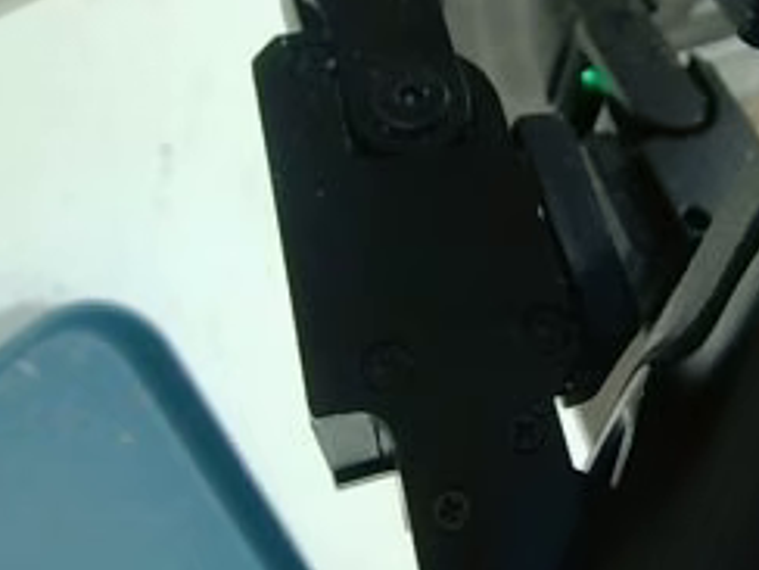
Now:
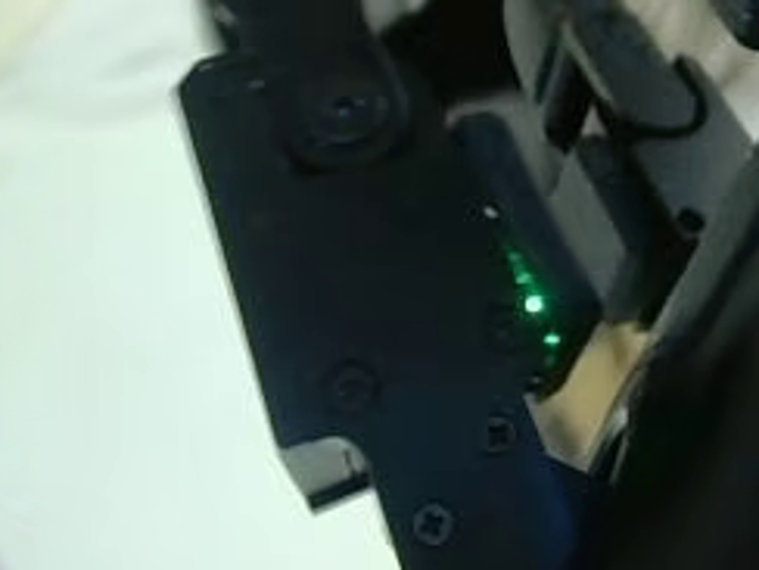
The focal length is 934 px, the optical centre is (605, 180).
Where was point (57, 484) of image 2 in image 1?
[229, 285]
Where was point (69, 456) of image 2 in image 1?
[237, 259]
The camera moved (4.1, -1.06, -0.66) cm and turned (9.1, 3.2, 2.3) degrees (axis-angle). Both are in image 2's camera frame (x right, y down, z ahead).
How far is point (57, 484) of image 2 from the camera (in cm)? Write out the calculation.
Match in image 1: (229, 285)
Lens distortion: small
Without the rotation = (229, 285) rotated by (-9.1, -3.2, -2.3) degrees = (161, 461)
Shift in x = 161 - 57 = 104 px
Pixels from centre = 161 - 605 = -444 px
Depth = (focal length · move right - pixels from centre · move ahead) / shift = (934 · 4.1 - (-444) · (-0.66)) / 104 = (3829.4 - 293.04) / 104 = 3536.36 / 104 = 34.0 cm
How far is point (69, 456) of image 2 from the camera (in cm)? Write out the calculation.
Match in image 1: (237, 259)
Lens distortion: small
Without the rotation = (237, 259) rotated by (-9.1, -3.2, -2.3) degrees = (170, 432)
Shift in x = 170 - 69 = 101 px
Pixels from centre = 170 - 605 = -435 px
Depth = (focal length · move right - pixels from centre · move ahead) / shift = (934 · 4.1 - (-435) · (-0.66)) / 101 = (3829.4 - 287.1) / 101 = 3542.3 / 101 = 35.1 cm
